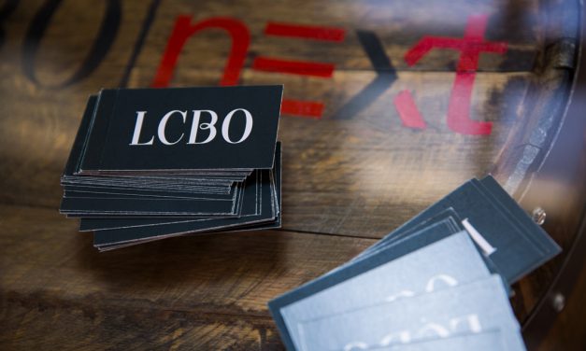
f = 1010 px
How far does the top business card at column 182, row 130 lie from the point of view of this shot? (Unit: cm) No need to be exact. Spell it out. forty-six centimetres
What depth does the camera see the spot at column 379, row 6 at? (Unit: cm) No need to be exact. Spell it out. fifty-five centimetres
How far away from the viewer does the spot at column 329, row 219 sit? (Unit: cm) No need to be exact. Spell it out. forty-seven centimetres
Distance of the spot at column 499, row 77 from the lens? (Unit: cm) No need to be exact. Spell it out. fifty-one centimetres
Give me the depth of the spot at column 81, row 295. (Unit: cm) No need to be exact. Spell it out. forty-seven centimetres
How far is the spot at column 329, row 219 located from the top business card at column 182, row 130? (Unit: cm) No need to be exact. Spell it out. eight centimetres
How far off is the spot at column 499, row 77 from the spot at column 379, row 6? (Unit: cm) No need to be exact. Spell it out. eight centimetres
